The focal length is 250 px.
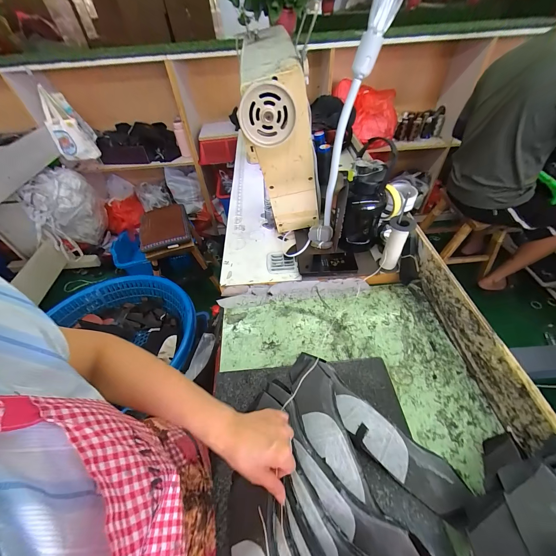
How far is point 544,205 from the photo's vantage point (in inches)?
46.30

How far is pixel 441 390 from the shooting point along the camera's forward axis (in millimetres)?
503

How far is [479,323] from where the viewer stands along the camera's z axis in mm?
496

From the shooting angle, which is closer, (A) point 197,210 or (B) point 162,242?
(B) point 162,242

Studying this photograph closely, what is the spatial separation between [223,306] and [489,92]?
145.8cm

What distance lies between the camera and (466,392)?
1.637ft

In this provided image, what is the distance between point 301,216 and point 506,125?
3.553 feet

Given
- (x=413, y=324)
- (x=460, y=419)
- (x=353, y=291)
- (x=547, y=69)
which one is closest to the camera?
(x=460, y=419)

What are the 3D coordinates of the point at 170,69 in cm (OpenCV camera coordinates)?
(-57.4, -111.5, 136.2)

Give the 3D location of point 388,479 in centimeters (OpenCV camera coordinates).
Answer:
(16.9, 30.9, 39.0)

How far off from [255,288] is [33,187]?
162.2 cm

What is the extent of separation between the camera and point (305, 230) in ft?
2.598

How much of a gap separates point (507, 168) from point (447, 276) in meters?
0.974

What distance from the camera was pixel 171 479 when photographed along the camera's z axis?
9.59 inches

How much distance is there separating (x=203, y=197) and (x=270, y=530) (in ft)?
6.232

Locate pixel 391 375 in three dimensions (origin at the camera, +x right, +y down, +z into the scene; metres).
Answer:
(0.236, 0.201, 0.526)

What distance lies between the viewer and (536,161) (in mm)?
1055

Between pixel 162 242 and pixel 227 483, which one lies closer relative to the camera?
pixel 227 483

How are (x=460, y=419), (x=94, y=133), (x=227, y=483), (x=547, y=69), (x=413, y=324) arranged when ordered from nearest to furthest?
(x=227, y=483)
(x=460, y=419)
(x=413, y=324)
(x=547, y=69)
(x=94, y=133)

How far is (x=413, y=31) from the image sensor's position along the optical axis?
137.3 cm

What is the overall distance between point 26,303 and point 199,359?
18.53 inches

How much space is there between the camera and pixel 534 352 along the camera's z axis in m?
1.065

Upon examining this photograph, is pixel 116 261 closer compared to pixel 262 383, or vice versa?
pixel 262 383
